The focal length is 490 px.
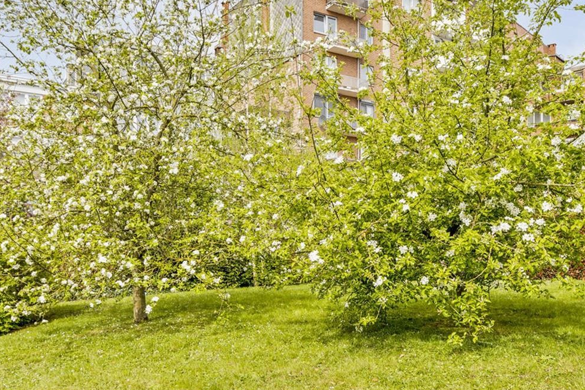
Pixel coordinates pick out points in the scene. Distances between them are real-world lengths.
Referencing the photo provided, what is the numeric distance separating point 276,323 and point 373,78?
5533mm

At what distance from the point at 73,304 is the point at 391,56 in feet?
36.7

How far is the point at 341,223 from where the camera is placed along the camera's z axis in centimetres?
823

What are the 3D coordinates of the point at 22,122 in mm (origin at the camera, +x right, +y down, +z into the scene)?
(-5412, -1389, 10809)

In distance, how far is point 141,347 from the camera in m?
9.24

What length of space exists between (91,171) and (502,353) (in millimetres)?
8458

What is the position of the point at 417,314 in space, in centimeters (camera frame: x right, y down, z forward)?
(286, 273, 1078)

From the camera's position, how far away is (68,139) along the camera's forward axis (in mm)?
10860

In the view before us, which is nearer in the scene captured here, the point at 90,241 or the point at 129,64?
the point at 90,241

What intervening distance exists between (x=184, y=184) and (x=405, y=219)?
214 inches

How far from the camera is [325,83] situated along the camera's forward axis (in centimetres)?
913

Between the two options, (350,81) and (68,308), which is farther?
(350,81)

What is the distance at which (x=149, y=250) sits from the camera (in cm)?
1087

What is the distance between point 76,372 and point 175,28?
7.84 m

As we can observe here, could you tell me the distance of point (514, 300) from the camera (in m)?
11.9

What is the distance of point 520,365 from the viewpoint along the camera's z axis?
6984 millimetres

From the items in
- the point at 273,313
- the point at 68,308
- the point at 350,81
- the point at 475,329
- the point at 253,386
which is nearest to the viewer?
the point at 253,386

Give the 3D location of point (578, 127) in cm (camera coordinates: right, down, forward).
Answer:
(498, -114, 832)

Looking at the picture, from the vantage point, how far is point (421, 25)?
10.3 m

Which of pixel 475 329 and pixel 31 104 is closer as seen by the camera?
pixel 475 329

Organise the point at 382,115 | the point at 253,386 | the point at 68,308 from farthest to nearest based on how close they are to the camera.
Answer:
the point at 68,308, the point at 382,115, the point at 253,386

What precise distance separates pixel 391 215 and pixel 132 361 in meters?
5.04

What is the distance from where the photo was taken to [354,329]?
9.73 meters
